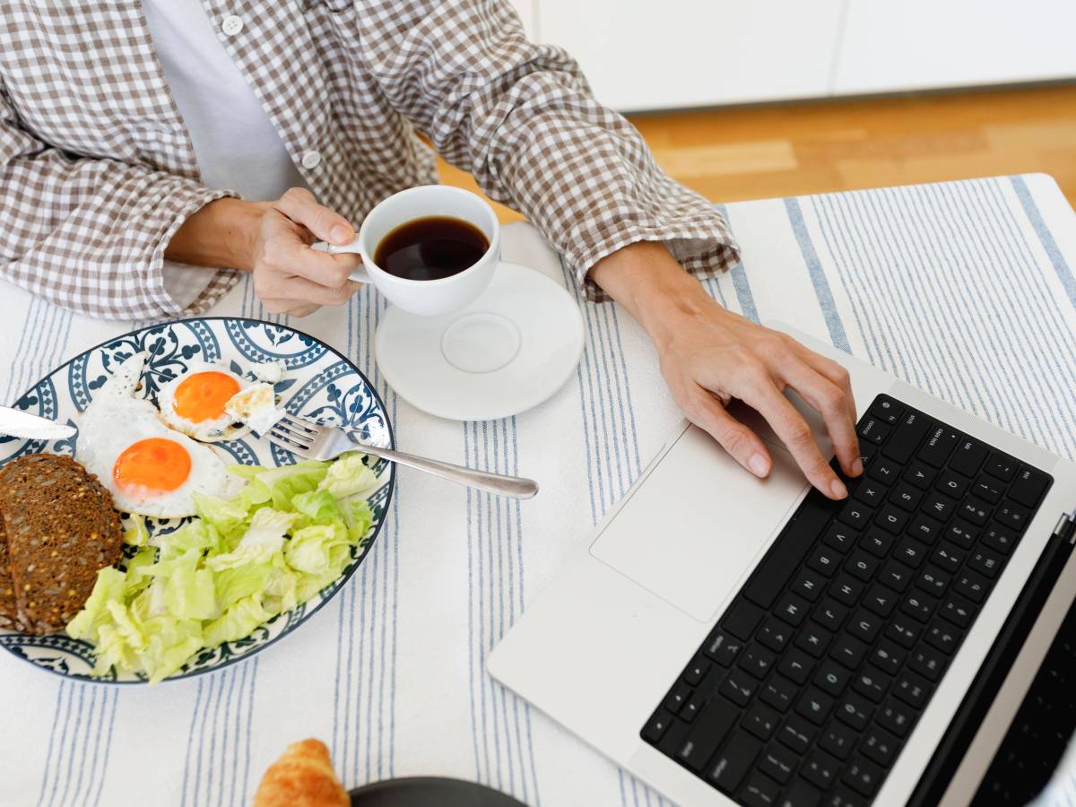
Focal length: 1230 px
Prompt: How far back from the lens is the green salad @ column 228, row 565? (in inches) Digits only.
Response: 30.1

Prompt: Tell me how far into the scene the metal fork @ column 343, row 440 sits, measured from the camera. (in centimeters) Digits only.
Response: 82.3

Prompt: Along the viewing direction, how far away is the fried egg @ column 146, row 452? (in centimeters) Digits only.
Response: 82.8

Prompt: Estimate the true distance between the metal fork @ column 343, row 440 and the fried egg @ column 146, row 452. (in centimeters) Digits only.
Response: 13.4

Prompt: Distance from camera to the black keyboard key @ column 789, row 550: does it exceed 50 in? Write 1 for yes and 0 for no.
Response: 0

